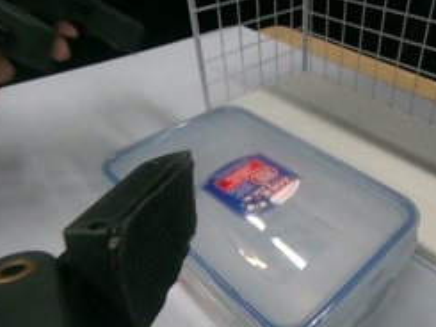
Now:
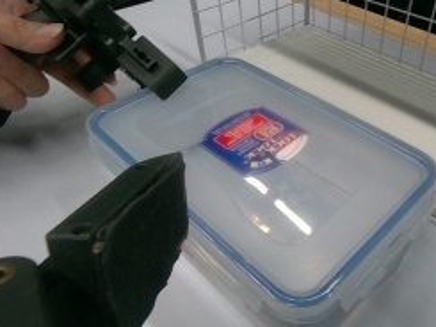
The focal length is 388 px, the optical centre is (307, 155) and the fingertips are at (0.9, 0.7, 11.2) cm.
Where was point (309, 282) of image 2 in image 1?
[297, 316]
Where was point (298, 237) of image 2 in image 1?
[289, 274]
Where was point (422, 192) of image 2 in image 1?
[403, 233]
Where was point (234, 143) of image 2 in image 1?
[232, 187]
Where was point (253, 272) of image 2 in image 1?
[247, 307]
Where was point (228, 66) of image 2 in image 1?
[229, 114]
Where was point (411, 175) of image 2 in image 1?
[394, 216]
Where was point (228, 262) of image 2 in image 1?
[225, 297]
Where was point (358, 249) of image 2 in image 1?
[343, 286]
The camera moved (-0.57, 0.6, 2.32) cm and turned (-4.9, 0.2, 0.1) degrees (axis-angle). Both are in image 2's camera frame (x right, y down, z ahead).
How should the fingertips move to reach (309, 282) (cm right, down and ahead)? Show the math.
Match in image 1: (297, 316)
Lens distortion: small
With the camera's turn undone = (297, 316) rotated by (4.9, -0.2, -0.1) degrees = (296, 278)
Disparity in x = 296 - 309 = -13 px
Pixels from centre = 296 - 307 = -11 px
Depth = (focal length * move right - pixels from centre * move ahead) / disparity = (388 * (-0.57) - (-11) * 2.32) / (-13) = (-221.16 - (-25.52)) / (-13) = -195.64 / (-13) = 15.0 cm
Right of the camera = (x - centre x) * depth / focal length = (309 - 307) * 15.0 / 388 = 0.1 cm
Down from the camera = (y - centre y) * depth / focal length = (282 - 155) * 15.0 / 388 = 4.9 cm
Offset = (right, down, depth) - fingertips = (0.1, 4.9, 15.0) - (0.9, 0.7, 11.2) = (-0.8, 4.2, 3.8) cm
Between the fingers? no
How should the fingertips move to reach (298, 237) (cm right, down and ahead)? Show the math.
Match in image 1: (289, 274)
Lens distortion: small, but the parallax is too slight for a reliable depth
Depth ~ 17.4 cm
Right of the camera = (x - centre x) * depth / focal length = (298 - 307) * 17.4 / 388 = -0.4 cm
Down from the camera = (y - centre y) * depth / focal length = (237 - 155) * 17.4 / 388 = 3.7 cm
Offset = (right, down, depth) - fingertips = (-0.4, 3.7, 17.4) - (0.9, 0.7, 11.2) = (-1.3, 3.0, 6.2) cm
Between the fingers? no
